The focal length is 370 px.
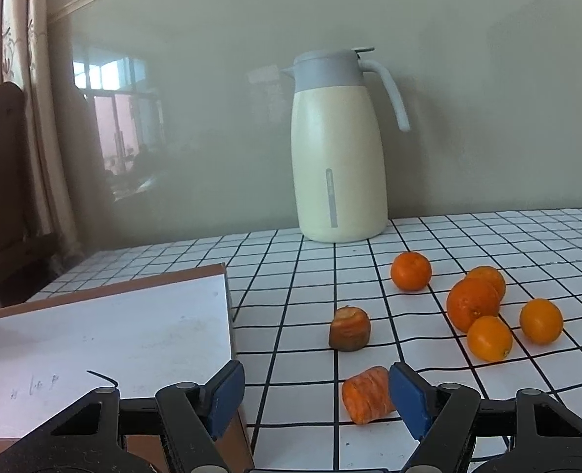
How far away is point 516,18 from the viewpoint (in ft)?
1.612

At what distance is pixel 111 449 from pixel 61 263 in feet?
2.462

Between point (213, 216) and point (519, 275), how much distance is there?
0.509 metres

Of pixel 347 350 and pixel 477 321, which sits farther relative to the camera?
pixel 347 350

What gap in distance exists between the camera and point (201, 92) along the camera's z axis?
60.4 centimetres

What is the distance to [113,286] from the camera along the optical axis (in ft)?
1.078

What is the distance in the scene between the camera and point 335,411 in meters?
0.199

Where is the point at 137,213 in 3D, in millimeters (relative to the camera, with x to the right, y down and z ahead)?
(-300, -50, 676)

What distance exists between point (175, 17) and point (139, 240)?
440 millimetres

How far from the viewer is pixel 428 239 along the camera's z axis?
0.473 meters

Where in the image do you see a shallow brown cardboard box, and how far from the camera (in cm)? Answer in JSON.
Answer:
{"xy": [180, 281], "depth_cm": 33.4}

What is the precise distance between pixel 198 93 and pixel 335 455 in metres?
0.606

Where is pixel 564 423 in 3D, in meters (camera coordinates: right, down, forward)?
(0.064, 0.042, 0.060)

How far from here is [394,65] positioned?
1.822 ft

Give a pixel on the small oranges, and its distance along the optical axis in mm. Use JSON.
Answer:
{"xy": [472, 304], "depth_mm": 238}

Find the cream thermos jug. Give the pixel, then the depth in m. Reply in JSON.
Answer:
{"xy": [342, 158], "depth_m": 0.473}

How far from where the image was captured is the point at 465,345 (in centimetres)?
23.9

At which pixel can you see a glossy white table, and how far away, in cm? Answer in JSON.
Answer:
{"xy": [562, 256], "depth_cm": 35.9}

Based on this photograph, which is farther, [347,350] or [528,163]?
[528,163]

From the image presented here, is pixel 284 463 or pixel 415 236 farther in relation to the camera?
pixel 415 236

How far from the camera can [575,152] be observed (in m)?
0.539
